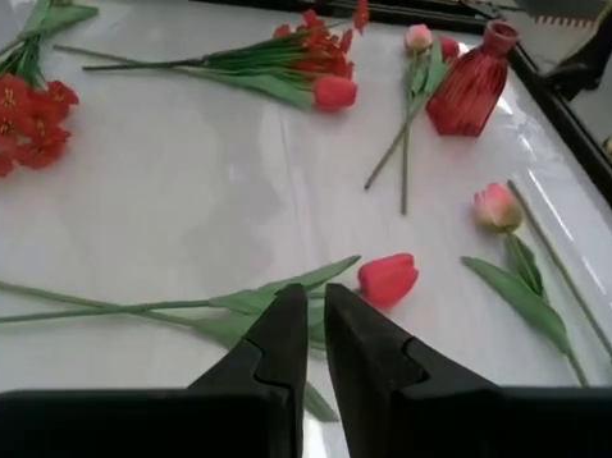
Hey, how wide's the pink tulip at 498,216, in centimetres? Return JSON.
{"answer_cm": 3.6}

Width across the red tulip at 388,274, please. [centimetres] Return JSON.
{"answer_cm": 4.5}

